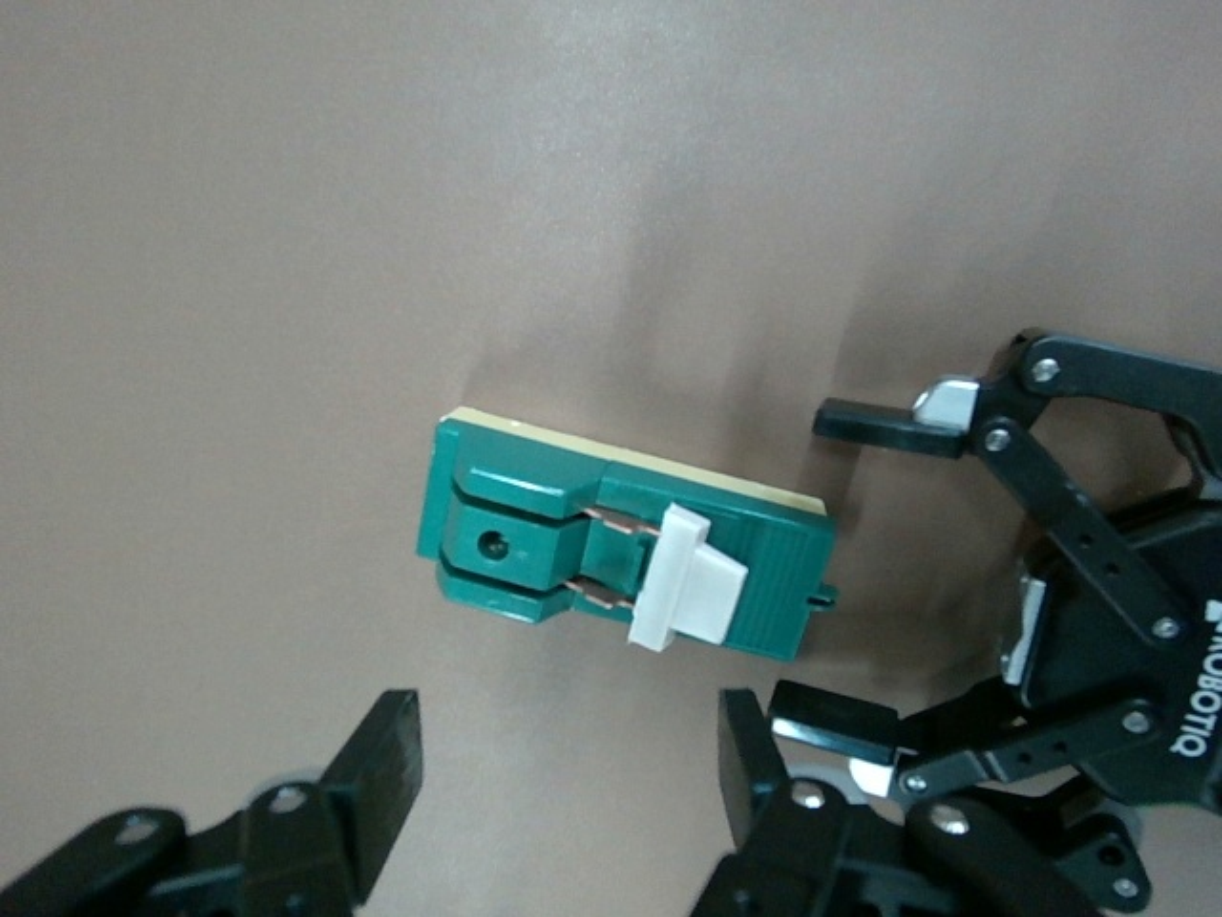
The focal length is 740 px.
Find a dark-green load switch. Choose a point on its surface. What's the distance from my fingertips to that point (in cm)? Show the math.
Where the fingertips would meet: at (567, 730), depth ≈ 16.4 cm
Dark-green load switch: at (545, 524), depth ≈ 19.1 cm
Ahead = object depth - fingertip depth = 19.1 - 16.4 = 2.7 cm
Right of the fingertips ≈ -0.7 cm
Down from the fingertips ≈ -4.4 cm
Straight-line distance = sqrt(ahead^2 + right^2 + down^2) = sqrt(2.7^2 + (-0.7)^2 + (-4.4)^2) = 5.2 cm
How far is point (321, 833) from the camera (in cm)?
10.3
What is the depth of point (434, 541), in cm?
21.7
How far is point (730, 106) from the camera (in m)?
0.200
